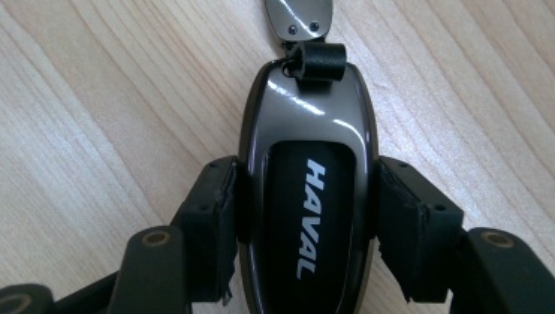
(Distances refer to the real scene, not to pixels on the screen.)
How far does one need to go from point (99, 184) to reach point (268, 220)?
65 mm

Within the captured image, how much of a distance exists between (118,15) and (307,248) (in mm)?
97

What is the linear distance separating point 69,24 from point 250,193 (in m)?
0.09

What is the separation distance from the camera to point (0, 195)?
112 millimetres

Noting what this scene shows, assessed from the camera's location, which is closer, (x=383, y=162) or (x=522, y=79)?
(x=383, y=162)

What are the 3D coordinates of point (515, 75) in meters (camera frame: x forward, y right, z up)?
(0.107, 0.079, 0.027)

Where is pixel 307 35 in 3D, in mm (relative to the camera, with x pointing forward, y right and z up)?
(91, 8, 34)

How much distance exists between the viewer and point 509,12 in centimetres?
10.7

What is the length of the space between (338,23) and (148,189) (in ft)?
0.28

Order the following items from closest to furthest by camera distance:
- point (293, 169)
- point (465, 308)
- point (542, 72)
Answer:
point (465, 308) → point (293, 169) → point (542, 72)

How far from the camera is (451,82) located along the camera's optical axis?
10.8cm

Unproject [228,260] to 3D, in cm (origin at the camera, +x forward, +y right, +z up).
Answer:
(7.8, -1.2, -2.5)

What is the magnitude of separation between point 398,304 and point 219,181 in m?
0.08

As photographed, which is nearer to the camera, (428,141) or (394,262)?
(394,262)

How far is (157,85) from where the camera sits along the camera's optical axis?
11.0 centimetres

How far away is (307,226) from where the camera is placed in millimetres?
85

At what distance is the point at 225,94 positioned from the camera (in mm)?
109

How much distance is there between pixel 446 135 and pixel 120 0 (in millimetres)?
118

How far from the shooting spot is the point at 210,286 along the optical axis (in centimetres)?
7.0

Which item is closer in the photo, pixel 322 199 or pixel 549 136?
pixel 322 199

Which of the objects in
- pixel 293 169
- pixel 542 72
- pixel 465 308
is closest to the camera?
pixel 465 308

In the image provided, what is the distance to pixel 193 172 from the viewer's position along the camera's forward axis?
0.363ft

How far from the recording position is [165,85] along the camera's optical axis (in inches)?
4.32
